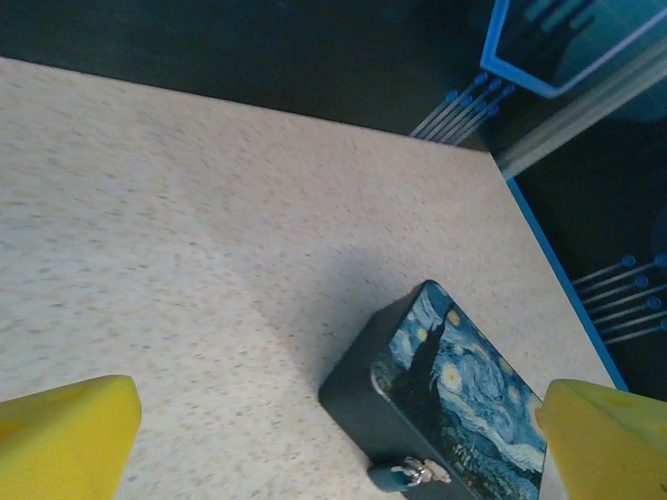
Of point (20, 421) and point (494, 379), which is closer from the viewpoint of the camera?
point (20, 421)

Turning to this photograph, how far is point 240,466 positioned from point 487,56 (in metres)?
0.523

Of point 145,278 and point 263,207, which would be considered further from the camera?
point 263,207

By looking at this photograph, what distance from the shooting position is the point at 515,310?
0.558m

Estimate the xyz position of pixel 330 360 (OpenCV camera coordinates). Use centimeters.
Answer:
(-0.2, 9.7, 35.2)

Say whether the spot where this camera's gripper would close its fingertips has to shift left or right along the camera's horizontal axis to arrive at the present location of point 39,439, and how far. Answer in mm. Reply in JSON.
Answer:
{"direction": "left", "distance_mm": 49}

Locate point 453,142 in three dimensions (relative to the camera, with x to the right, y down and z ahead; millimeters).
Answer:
(202, -180, 678)

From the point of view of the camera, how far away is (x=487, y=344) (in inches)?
14.22

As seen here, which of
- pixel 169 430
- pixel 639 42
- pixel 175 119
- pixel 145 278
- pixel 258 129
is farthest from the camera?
pixel 639 42

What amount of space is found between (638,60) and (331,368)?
0.659 meters

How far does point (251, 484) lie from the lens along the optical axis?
271 mm

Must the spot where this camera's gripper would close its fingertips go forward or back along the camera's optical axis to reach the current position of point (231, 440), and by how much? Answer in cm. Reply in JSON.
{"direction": "forward", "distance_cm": 18.4}

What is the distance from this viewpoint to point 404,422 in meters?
0.274

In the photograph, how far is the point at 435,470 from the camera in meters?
0.282

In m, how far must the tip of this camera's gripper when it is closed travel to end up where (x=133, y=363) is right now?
0.220

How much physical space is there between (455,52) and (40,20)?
0.414 meters

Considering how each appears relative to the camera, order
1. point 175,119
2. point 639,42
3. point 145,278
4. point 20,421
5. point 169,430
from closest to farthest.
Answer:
point 20,421, point 169,430, point 145,278, point 175,119, point 639,42

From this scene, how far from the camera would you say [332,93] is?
475mm

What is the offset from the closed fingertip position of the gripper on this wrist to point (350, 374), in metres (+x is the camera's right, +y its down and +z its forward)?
(0.011, 0.058, 0.206)

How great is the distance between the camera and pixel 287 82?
0.437 m

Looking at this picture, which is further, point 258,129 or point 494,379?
point 258,129

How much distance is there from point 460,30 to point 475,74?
94mm

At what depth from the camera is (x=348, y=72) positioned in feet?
1.489

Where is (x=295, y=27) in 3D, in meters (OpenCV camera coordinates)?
(-0.036, -0.209, 0.379)

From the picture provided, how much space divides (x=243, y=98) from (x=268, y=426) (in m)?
0.328

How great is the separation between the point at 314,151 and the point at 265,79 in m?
0.094

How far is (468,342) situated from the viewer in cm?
34.8
